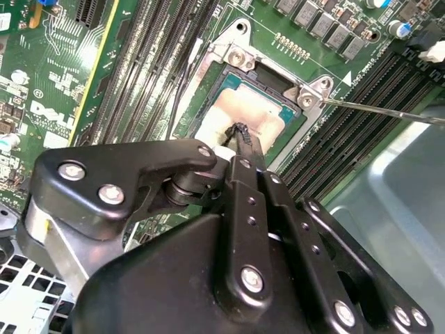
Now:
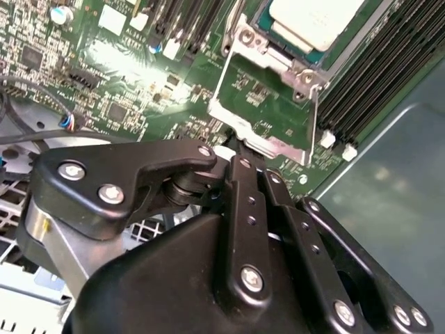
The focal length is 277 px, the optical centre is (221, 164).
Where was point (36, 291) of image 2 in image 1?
out of view
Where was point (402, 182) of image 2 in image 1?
hidden
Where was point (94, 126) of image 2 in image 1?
hidden
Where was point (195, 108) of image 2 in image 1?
hidden
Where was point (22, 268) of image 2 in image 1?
out of view
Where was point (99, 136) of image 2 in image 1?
hidden
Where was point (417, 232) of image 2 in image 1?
out of view
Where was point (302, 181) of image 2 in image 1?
hidden
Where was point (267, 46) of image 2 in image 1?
hidden
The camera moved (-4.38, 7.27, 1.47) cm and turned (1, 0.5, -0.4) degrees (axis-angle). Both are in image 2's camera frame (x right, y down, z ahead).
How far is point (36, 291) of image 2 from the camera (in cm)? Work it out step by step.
In image 1: out of view, so can't triangulate
Depth ≈ 16.6 cm
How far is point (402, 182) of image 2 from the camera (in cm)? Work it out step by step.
In image 1: hidden, so can't triangulate
Depth ≈ 16.3 cm
